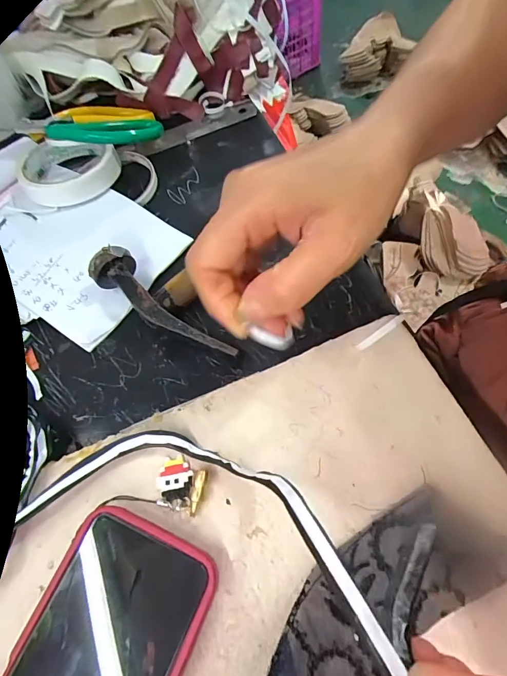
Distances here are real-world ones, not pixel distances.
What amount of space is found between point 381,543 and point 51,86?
0.532 m

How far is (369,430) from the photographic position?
0.233 m

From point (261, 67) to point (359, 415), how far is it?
378mm

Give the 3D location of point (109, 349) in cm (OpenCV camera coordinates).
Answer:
(-11.3, 0.9, 30.7)

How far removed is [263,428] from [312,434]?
30 mm

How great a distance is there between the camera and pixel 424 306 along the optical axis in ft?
3.316

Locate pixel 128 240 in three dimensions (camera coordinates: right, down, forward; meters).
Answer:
(-0.108, -0.084, 0.339)

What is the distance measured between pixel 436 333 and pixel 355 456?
0.209 m

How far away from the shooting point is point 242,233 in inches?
6.50

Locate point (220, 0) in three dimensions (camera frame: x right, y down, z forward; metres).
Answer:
(-0.032, -0.331, 0.385)

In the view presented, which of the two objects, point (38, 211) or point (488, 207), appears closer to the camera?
point (38, 211)

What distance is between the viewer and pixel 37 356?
311mm

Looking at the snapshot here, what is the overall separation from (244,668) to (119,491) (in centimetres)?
11.1

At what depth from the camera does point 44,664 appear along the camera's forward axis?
189 millimetres

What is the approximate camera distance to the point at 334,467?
22.6cm

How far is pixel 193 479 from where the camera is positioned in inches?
8.98

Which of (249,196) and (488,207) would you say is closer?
(249,196)

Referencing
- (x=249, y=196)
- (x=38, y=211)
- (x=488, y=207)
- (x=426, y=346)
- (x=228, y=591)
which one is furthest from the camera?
(x=488, y=207)

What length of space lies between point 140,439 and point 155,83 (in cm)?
36.2

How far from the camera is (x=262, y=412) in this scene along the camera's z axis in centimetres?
24.5

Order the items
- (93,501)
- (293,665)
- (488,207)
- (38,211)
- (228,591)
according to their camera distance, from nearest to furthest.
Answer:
(293,665) → (228,591) → (93,501) → (38,211) → (488,207)

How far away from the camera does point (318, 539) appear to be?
6.38 inches

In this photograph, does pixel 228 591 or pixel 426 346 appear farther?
pixel 426 346
